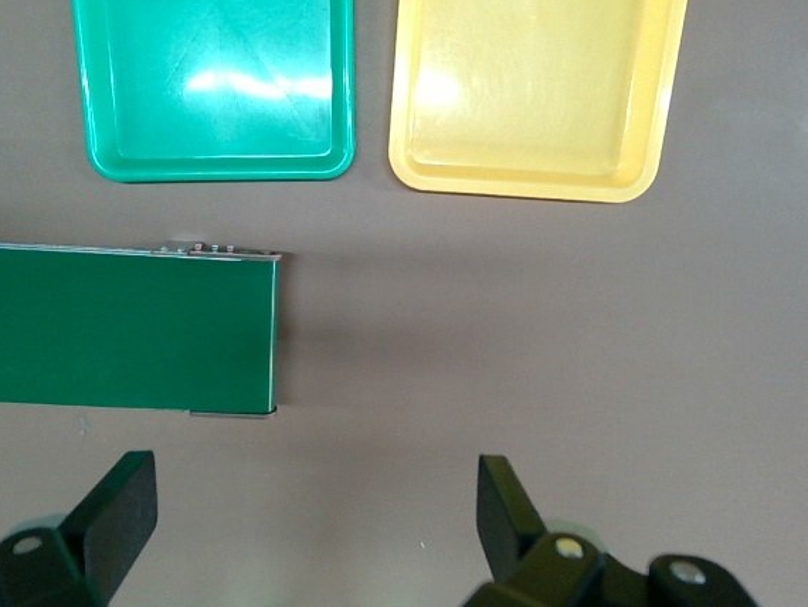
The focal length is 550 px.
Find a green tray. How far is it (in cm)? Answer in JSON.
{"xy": [214, 31], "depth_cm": 51.9}
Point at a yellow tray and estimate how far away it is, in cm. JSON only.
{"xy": [542, 31], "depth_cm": 52.8}
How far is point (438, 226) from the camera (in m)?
0.564
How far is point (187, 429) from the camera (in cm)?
60.3
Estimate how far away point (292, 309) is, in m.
0.578
